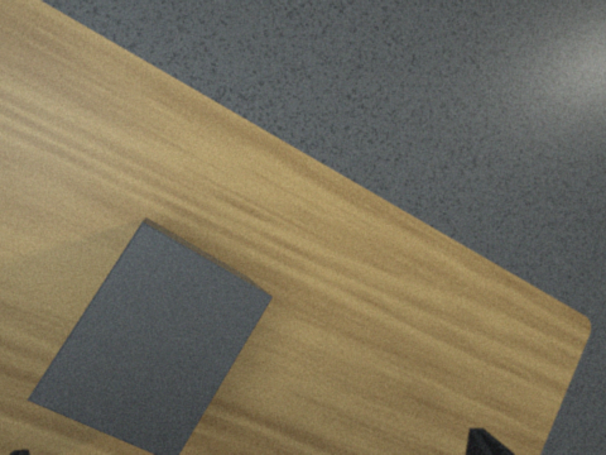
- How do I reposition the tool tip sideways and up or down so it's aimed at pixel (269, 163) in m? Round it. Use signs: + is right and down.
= +0.00, -0.03
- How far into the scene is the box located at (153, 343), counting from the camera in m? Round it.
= 0.17
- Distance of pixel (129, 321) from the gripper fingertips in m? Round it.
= 0.09
